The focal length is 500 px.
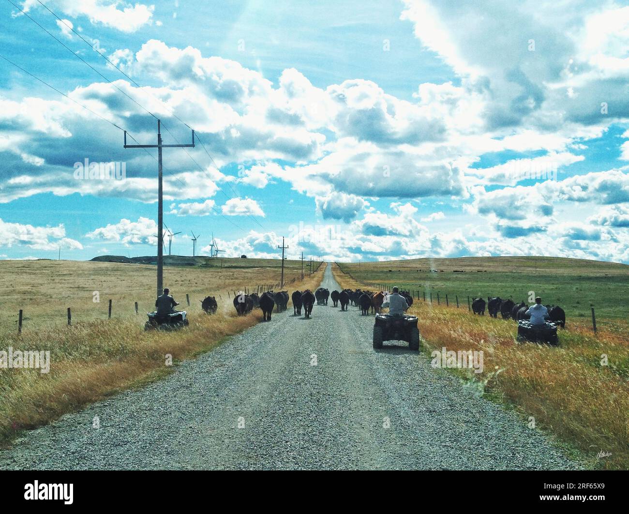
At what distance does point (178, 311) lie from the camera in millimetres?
18656

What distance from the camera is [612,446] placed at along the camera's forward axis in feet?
21.2

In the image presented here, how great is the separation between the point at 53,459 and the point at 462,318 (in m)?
20.8

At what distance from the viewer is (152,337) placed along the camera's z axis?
15.7 m

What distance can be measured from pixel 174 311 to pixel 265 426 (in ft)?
38.5

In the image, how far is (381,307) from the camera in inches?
1208

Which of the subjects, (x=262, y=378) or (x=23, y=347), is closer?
(x=262, y=378)

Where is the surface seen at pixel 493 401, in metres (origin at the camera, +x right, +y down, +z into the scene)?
(3.46, 2.80, 9.59)

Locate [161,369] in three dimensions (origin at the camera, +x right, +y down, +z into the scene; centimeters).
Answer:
(-393, 289, 1272)

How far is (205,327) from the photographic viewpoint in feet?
64.8

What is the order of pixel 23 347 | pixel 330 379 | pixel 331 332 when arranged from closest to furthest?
pixel 330 379 < pixel 23 347 < pixel 331 332

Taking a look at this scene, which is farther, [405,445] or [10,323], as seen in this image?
[10,323]

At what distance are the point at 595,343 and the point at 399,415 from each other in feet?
39.6

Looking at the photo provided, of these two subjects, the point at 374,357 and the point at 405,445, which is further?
the point at 374,357

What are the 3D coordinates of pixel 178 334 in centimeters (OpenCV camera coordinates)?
(-465, 266, 1698)

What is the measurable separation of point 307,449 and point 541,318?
37.9ft

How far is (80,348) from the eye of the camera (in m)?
14.0

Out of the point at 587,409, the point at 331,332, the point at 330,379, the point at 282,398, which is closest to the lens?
the point at 587,409

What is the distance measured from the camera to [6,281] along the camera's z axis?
71062 millimetres

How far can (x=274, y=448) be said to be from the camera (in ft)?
21.7

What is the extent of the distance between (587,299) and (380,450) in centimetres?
5318

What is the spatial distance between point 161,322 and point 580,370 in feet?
44.1

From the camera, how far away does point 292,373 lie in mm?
12281
